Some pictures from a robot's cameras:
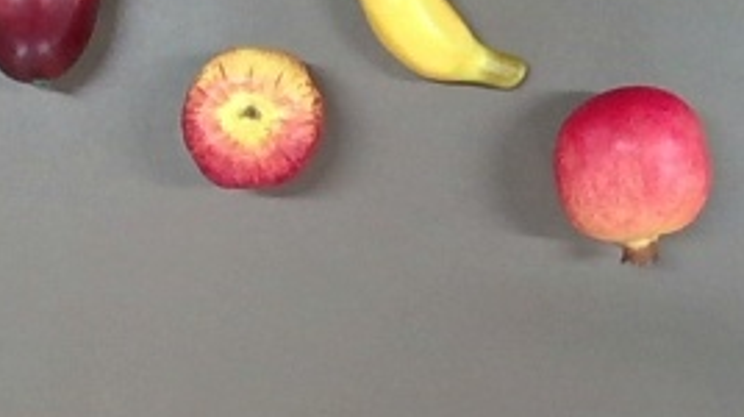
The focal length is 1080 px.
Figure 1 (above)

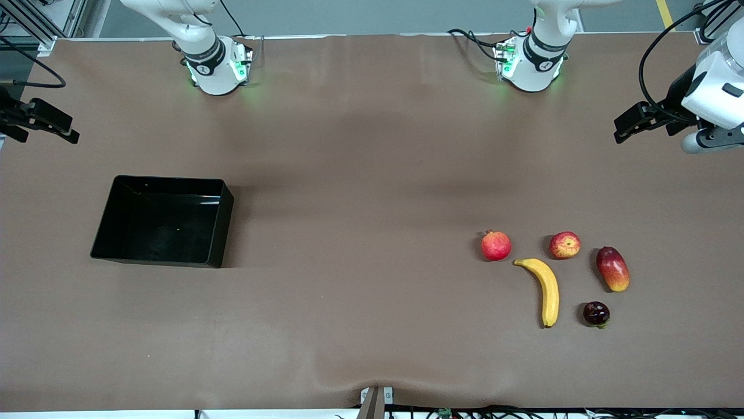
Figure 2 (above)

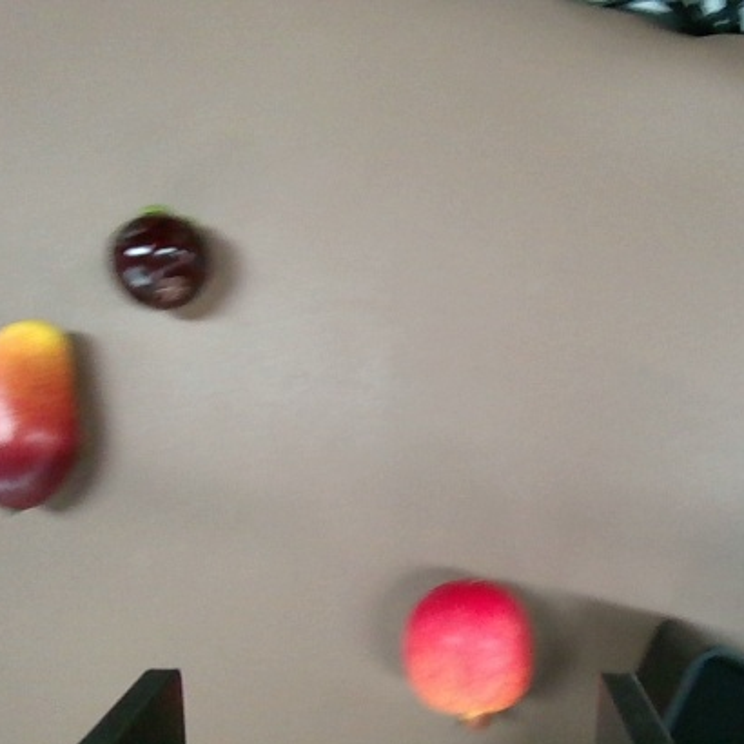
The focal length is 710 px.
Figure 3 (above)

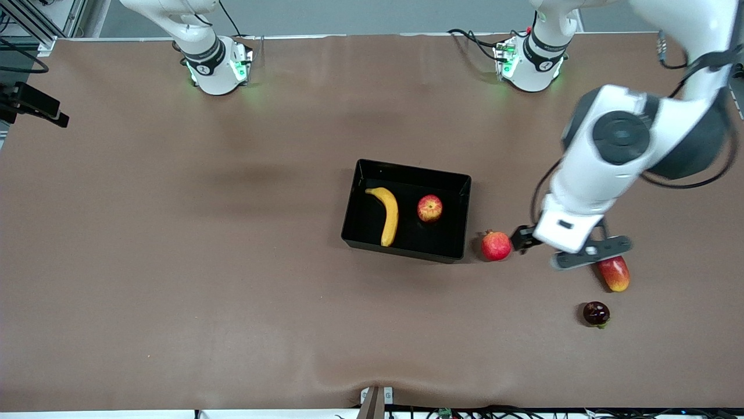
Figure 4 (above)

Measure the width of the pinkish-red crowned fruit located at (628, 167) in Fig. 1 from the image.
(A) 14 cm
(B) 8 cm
(B) 8 cm
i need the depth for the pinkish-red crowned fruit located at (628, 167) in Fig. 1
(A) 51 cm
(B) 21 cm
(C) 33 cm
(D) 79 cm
(A) 51 cm
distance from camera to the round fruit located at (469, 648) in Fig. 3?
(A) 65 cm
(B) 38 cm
(B) 38 cm
